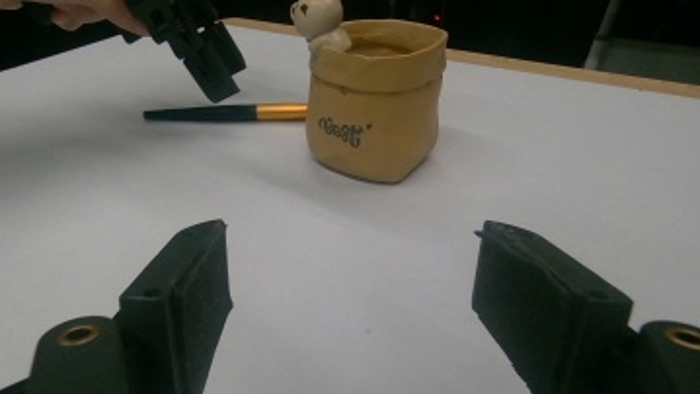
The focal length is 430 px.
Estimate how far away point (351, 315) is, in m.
0.186
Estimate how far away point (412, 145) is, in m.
0.249
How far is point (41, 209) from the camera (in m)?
0.266
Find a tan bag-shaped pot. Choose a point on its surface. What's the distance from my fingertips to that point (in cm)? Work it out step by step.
Where the fingertips would meet: at (348, 258), depth ≈ 11.2 cm
Tan bag-shaped pot: at (375, 82), depth ≈ 22.1 cm
Ahead = object depth − fingertip depth = 22.1 − 11.2 = 10.9 cm
Right of the fingertips ≈ 2.3 cm
Down from the fingertips ≈ -8.5 cm
Total distance = √(ahead² + right² + down²) = √(10.9² + 2.3² + (-8.5)²) = 14.0 cm
